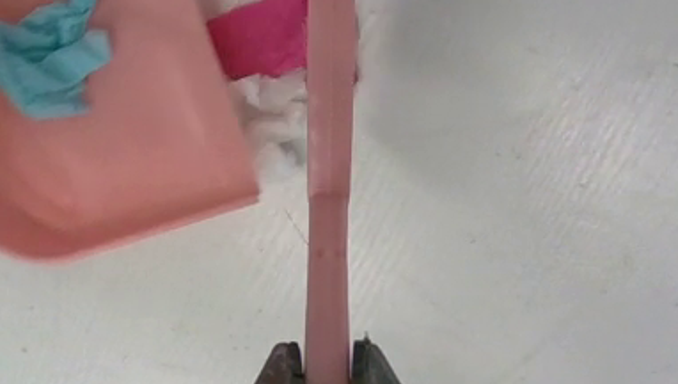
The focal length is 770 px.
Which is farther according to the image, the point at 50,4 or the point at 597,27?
the point at 50,4

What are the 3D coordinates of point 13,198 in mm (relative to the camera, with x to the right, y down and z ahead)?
(-161, 4, 380)

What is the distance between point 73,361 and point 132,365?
37mm

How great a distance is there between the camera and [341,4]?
134 mm

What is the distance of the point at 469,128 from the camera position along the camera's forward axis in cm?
35.6

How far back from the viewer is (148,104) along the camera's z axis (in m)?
0.382

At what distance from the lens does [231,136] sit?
0.379 metres

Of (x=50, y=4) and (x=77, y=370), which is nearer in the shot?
(x=50, y=4)

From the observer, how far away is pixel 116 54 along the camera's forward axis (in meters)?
0.377

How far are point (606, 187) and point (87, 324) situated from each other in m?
0.284

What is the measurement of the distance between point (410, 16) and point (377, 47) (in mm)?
20

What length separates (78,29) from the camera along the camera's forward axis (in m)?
0.366

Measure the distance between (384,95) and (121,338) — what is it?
201 mm

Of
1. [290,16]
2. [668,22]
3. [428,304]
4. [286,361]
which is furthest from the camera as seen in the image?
[428,304]

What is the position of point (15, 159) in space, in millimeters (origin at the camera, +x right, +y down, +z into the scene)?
(-161, -16, 383)

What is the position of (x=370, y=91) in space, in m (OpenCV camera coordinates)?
(0.014, -0.045, 0.360)

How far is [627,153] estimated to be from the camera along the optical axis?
0.345m

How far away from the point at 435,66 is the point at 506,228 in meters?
0.083

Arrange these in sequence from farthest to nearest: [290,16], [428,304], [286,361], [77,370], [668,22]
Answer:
1. [77,370]
2. [428,304]
3. [290,16]
4. [668,22]
5. [286,361]

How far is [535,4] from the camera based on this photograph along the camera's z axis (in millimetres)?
337

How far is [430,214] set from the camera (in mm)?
370

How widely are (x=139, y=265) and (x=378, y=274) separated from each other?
0.129 metres

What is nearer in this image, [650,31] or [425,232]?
[650,31]
